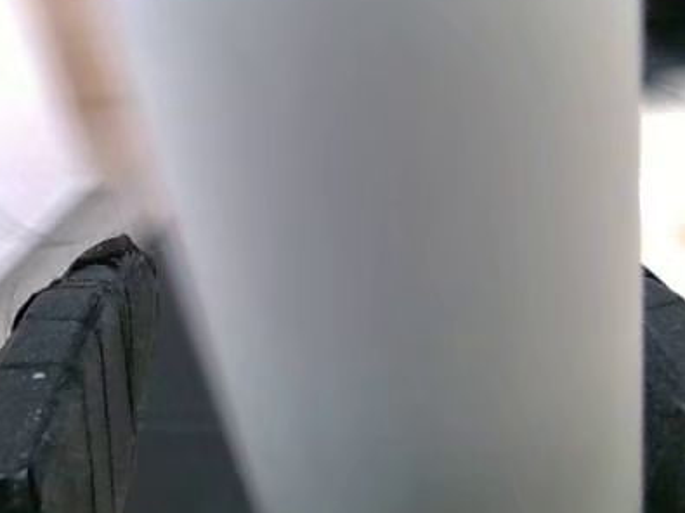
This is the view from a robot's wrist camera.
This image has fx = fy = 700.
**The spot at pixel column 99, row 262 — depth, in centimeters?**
I'd estimate 9.0 cm.

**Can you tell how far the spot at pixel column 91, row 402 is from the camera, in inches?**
Around 2.8 in.

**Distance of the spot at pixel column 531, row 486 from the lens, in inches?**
It's roughly 2.5 in from the lens.

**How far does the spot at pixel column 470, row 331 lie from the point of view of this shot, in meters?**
Depth: 0.058 m.

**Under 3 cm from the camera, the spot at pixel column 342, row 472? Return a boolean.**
False

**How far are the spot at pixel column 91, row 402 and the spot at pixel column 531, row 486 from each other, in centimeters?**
The distance is about 4.3 cm.

